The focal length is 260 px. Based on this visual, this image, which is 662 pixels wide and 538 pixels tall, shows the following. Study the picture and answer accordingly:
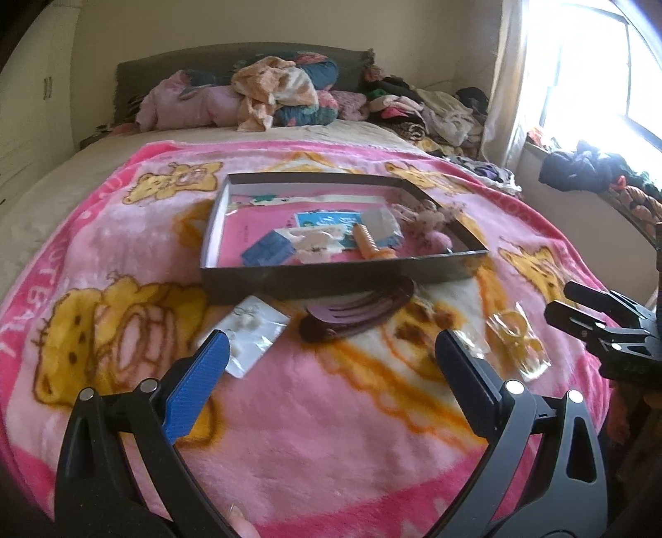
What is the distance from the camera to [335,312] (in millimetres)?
197

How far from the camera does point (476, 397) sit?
0.065 m

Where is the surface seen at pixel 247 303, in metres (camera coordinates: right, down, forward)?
(-0.065, 0.031, 0.190)

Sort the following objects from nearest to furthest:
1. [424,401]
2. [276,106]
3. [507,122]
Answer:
[424,401] < [276,106] < [507,122]

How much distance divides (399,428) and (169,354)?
0.171 m

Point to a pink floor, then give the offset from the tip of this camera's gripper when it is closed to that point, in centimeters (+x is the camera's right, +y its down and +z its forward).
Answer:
[296,393], offset (-2.2, 5.1, 2.1)

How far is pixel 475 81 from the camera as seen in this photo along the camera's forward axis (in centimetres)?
153.0

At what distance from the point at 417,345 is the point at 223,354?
0.152 m

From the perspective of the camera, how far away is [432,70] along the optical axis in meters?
1.780

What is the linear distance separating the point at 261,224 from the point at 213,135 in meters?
0.794

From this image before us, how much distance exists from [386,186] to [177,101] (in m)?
1.270

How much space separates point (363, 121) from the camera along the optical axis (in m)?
1.532

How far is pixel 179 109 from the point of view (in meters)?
0.959

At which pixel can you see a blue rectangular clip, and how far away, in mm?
(267, 250), 222 mm

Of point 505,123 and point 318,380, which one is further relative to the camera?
point 505,123

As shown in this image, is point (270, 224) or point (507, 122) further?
point (507, 122)

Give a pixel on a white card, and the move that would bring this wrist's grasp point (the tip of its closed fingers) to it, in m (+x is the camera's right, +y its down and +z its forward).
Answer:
(248, 331), offset (-0.058, 0.013, 0.040)

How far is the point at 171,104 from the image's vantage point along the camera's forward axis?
962mm

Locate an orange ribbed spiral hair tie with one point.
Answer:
[370, 244]

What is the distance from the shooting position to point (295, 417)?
0.455 feet

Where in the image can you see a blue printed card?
(326,219)

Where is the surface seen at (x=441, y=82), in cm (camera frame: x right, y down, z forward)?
(109.1, -177.2, 184.8)
